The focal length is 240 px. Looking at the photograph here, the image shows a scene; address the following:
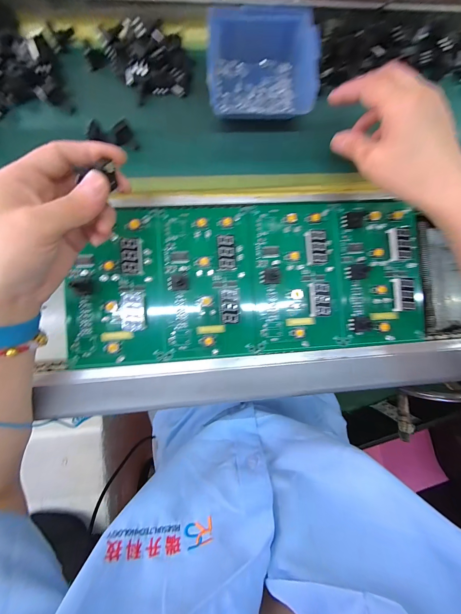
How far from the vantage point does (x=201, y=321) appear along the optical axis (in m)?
0.267

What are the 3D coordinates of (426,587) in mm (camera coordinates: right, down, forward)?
(117, 168, 144)

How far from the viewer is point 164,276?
0.265m

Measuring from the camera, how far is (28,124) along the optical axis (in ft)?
0.832

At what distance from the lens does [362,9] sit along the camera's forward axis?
10.18 inches

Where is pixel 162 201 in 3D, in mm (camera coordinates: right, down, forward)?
(-74, -115, 261)

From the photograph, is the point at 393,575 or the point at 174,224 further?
the point at 174,224

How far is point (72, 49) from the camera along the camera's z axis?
259 millimetres

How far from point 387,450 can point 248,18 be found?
140.4 cm

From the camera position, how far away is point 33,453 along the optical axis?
1.412 ft

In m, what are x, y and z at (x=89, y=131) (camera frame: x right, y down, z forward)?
(-0.143, -0.179, 0.244)

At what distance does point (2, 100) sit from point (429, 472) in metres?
1.554

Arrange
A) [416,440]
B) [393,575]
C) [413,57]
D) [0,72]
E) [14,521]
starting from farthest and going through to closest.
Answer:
[416,440], [413,57], [0,72], [14,521], [393,575]

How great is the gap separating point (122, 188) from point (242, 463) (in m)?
0.272

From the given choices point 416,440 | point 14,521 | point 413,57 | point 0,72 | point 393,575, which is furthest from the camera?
point 416,440

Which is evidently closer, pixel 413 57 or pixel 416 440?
pixel 413 57

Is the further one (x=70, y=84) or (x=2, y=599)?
(x=70, y=84)

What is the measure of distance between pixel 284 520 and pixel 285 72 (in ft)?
1.440

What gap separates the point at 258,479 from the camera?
0.222 m

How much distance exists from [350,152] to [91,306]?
30.2cm

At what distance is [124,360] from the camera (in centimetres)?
25.8

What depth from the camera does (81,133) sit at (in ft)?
0.805

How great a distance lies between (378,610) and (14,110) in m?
0.499
